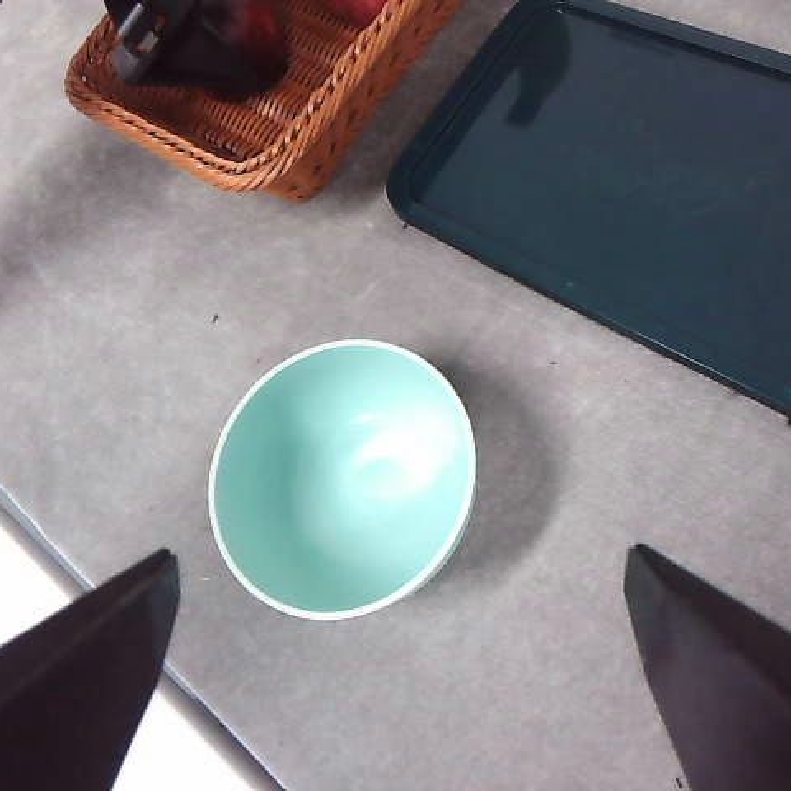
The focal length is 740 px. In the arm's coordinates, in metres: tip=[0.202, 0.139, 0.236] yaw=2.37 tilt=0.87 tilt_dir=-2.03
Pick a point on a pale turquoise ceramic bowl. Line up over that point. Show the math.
Pale turquoise ceramic bowl: pixel (341, 477)
Spot straight below the gripper: (581, 678)
Offset right in the image ≈ -0.105 m
Offset up in the image ≈ 0.093 m
Image right, in the arm's axes = (cos(yaw), sin(yaw)) = (cos(2.37), sin(2.37)) = (-0.717, 0.697)
Image up, in the arm's axes = (-sin(yaw), cos(yaw)) = (-0.697, -0.717)
Move = offset right * image right + offset up * image up = -0.105 * (-0.717, 0.697) + 0.093 * (-0.697, -0.717) = (0.010, -0.140) m
Goal = tip + move = (0.202, 0.139) + (0.010, -0.140) = (0.212, -0.001) m
Length of the move = sqrt(0.010^2 + (-0.140)^2) = 0.140 m
Lined up to begin with (within 0.02 m)? 0.140 >= 0.02, so no
